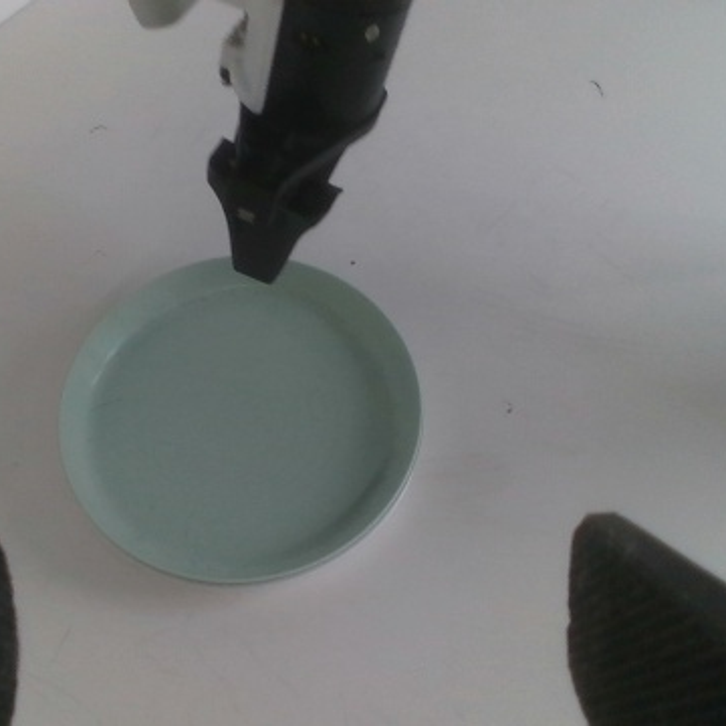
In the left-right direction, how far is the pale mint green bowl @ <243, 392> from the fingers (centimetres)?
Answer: 1.8 centimetres to the left.
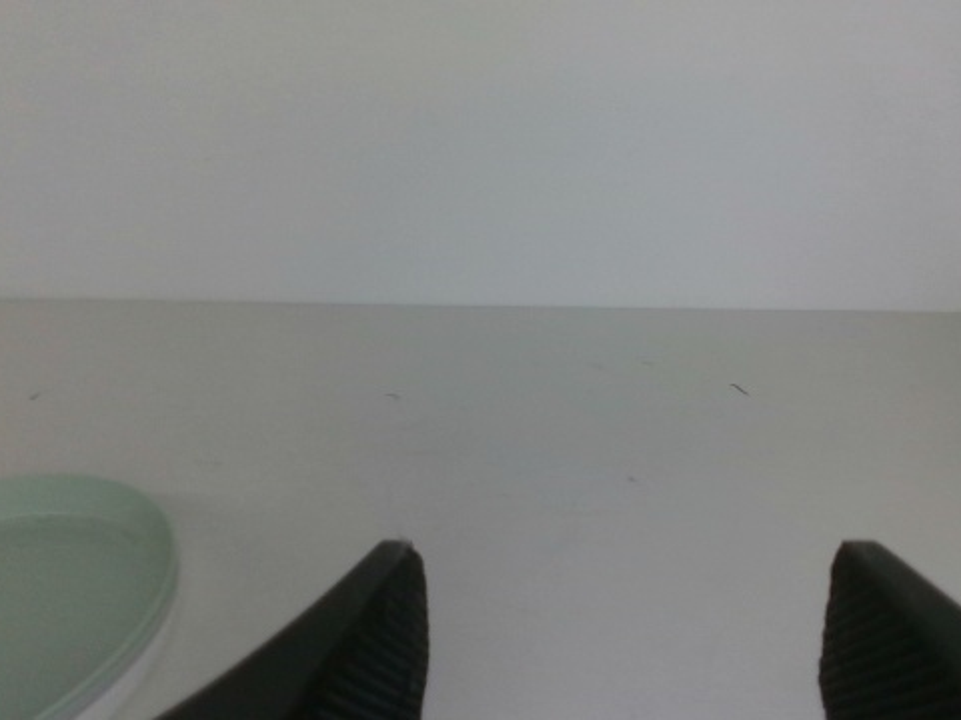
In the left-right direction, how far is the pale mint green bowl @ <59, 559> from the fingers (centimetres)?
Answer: 25.0 centimetres to the left.
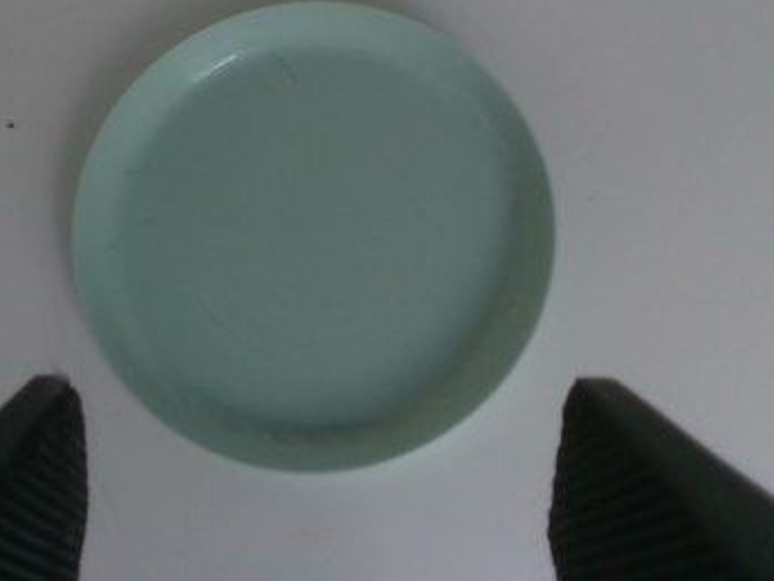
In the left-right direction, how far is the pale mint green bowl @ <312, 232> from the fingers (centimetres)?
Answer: 1.3 centimetres to the right.
